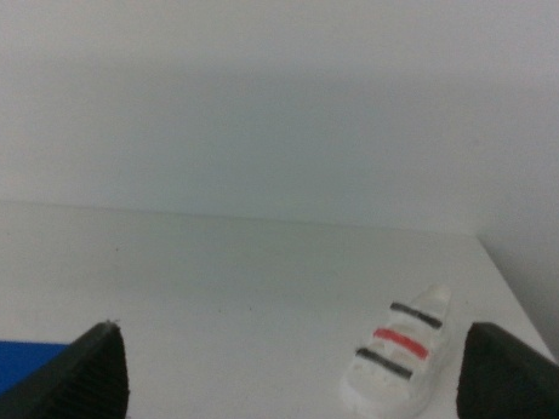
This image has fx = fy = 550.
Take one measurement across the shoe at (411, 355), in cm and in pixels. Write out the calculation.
Actual size ~ 6.1 cm
Edge pixels: (371, 336), (440, 370)
Apparent size = sqrt((440 - 371)**2 + (370 - 336)**2) = 77 px
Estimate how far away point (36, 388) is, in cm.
8.5
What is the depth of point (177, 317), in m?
0.46
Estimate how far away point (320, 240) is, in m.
0.61
